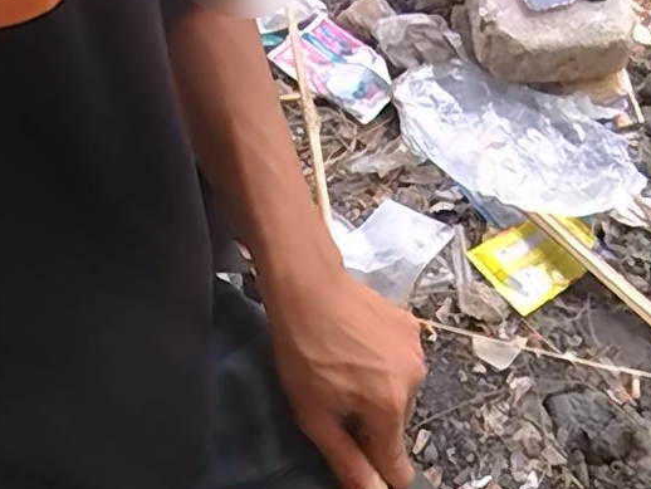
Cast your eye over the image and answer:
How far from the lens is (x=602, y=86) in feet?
3.18

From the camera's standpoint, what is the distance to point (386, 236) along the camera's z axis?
0.86 meters

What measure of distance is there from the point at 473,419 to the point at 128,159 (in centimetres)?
55.5

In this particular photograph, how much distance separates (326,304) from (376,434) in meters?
0.08

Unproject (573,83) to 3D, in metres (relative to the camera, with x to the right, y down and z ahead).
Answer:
(0.332, -0.215, 0.969)

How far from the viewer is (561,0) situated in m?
0.94

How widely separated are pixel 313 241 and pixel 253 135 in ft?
0.24

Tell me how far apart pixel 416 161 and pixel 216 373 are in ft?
1.81

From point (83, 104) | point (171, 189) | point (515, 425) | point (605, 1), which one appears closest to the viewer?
point (83, 104)

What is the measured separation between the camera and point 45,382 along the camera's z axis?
339 millimetres

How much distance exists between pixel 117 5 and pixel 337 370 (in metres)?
0.23

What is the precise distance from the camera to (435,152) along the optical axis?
0.93 meters

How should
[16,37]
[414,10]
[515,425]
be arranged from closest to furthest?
[16,37] < [515,425] < [414,10]

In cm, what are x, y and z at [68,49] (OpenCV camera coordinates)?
(-10.3, -7.8, 30.5)

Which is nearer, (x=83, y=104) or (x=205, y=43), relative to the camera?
(x=83, y=104)

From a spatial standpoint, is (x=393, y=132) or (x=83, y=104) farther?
(x=393, y=132)

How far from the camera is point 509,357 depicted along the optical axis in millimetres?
814

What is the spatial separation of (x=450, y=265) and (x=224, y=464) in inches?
19.27

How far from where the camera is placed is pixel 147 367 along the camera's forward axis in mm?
380

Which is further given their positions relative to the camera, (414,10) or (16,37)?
(414,10)

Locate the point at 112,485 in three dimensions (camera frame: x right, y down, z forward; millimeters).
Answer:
(-107, 122, 374)

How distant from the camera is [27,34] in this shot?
11.45 inches

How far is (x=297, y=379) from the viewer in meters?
0.44
